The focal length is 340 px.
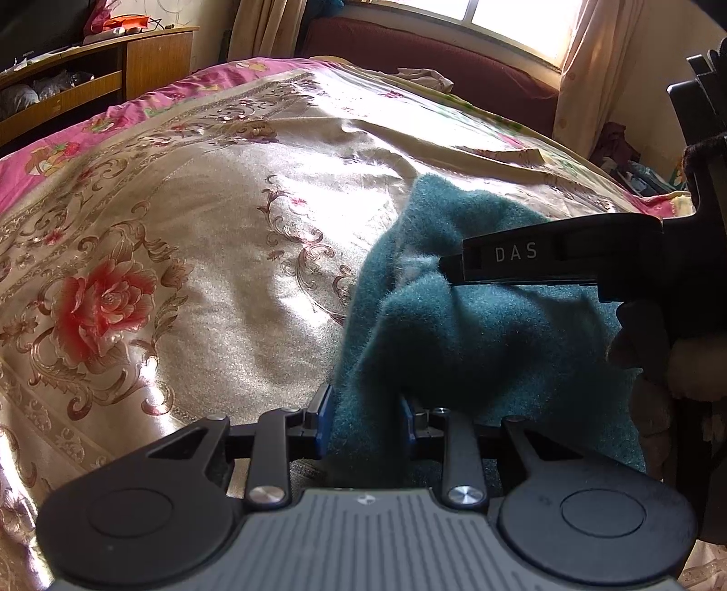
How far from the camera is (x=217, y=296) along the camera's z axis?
8.09 inches

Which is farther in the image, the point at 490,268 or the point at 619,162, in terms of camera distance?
the point at 619,162

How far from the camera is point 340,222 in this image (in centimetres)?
27.7

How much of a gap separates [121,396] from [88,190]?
0.850ft

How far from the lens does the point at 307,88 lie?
631mm

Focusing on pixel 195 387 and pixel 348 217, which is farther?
pixel 348 217

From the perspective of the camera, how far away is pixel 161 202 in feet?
0.823

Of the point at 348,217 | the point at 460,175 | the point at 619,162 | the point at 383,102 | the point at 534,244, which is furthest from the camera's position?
the point at 619,162

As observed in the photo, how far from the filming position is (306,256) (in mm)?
239

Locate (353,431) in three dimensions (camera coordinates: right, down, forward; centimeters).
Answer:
(-0.5, 4.9, 13.7)

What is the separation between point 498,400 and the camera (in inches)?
6.14

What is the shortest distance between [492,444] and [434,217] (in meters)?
0.172

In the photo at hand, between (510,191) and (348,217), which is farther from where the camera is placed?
(510,191)

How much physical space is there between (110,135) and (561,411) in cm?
60.4

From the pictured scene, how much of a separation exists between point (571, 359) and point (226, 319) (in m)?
0.202

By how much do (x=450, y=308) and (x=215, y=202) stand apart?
0.215 meters

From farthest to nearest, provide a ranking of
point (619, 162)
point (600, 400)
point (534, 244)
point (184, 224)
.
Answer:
point (619, 162) → point (184, 224) → point (600, 400) → point (534, 244)

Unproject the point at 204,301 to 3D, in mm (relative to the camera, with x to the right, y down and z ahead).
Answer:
(-104, -9, 202)

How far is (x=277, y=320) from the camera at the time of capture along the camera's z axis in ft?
0.658

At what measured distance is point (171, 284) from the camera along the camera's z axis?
0.677ft

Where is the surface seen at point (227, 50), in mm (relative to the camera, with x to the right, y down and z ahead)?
(-884, -1699, 1543)

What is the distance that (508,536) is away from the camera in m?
0.047

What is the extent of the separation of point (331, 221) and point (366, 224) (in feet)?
0.107
